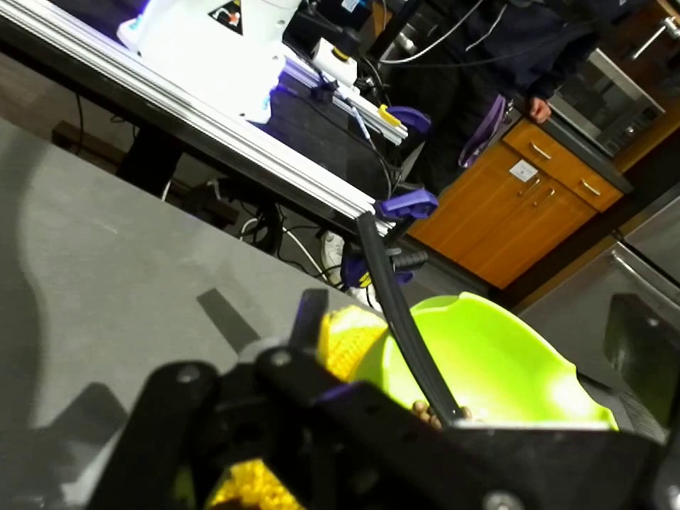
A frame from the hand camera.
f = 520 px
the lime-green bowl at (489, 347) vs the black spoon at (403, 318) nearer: the black spoon
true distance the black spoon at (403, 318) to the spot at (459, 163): 1.61 metres
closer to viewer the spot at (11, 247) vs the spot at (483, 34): the spot at (11, 247)
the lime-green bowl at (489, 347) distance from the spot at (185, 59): 0.43 metres
